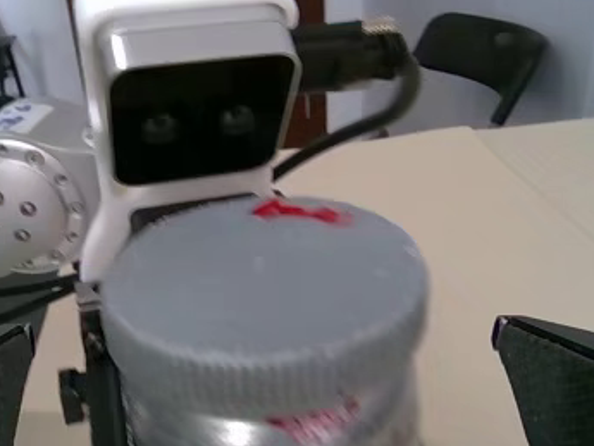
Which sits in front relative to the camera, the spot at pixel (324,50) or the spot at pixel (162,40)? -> the spot at pixel (162,40)
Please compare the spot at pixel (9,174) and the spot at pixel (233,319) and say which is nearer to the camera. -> the spot at pixel (233,319)
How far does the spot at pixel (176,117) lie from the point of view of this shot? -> 14.7 cm
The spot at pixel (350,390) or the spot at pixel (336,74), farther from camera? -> the spot at pixel (336,74)
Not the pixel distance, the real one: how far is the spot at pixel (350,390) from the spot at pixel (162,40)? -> 8.1 cm
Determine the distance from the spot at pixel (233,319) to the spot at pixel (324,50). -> 8.7 cm
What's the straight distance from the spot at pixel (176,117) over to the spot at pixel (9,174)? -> 11.5 cm
